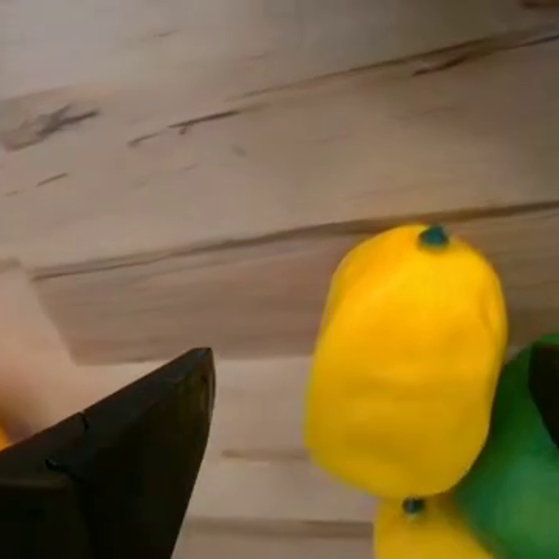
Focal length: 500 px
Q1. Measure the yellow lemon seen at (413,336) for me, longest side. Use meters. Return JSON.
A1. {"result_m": 0.062}

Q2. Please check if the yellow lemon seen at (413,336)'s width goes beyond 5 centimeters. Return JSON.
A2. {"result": false}

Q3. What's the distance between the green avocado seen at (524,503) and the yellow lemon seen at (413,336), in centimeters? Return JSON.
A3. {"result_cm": 4.9}

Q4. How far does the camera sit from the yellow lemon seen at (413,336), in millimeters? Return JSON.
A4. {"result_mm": 99}

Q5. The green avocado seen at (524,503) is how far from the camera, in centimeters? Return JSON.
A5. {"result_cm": 11.1}

